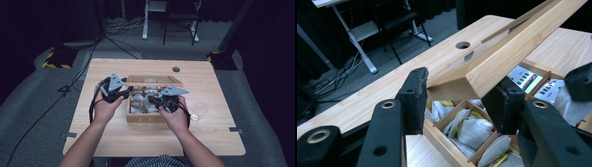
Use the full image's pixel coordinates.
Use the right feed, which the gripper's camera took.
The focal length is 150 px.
the depth at the box lid near (506,52) (cm)? Leave out the unit.
7.9
Looking at this photo, is the point at (443,19) or the point at (530,119) farther from where the picture was taken?
point at (443,19)
Can you tell if the point at (499,128) is more than 20cm away from the camera?
No
Depth to the point at (549,114), please. Measure in cm. Leave out the unit.
6.5
